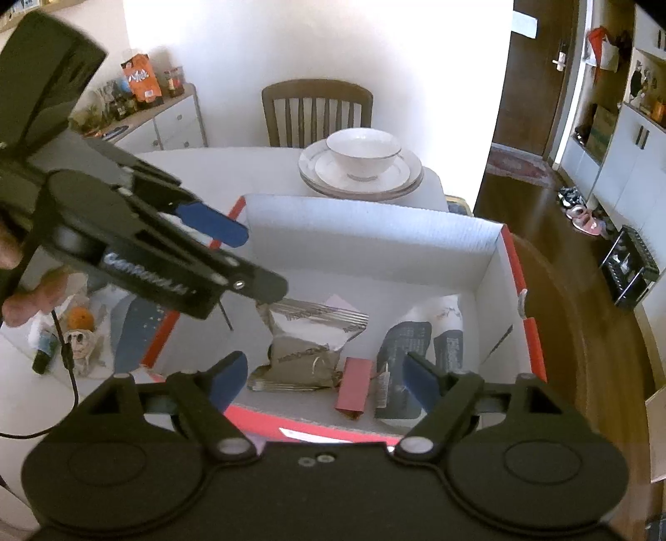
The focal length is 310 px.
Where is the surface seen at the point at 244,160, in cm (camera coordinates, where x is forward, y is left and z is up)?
(59.6, 16.9, 25.7)

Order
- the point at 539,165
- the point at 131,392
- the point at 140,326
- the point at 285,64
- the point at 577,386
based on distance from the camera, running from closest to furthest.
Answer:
the point at 131,392
the point at 577,386
the point at 140,326
the point at 285,64
the point at 539,165

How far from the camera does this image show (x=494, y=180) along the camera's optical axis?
1.974 m

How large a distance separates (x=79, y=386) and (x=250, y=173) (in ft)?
1.535

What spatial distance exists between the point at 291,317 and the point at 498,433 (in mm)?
213

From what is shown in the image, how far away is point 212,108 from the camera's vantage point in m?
1.185

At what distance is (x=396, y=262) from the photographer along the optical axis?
34.0cm

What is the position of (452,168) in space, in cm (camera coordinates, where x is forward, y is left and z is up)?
(117.9, -53.9, 49.1)

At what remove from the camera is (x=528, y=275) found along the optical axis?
1.160 ft

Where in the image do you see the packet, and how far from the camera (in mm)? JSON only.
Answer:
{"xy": [306, 346], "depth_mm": 252}

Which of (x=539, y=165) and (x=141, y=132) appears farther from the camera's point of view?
(x=539, y=165)

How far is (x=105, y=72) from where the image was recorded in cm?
86.2

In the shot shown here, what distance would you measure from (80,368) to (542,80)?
10.523ft

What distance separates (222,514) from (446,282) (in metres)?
0.347

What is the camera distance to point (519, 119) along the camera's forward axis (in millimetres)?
2096

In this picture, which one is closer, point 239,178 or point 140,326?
point 140,326

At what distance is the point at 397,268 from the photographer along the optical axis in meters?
0.346

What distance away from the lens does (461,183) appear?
1220 millimetres
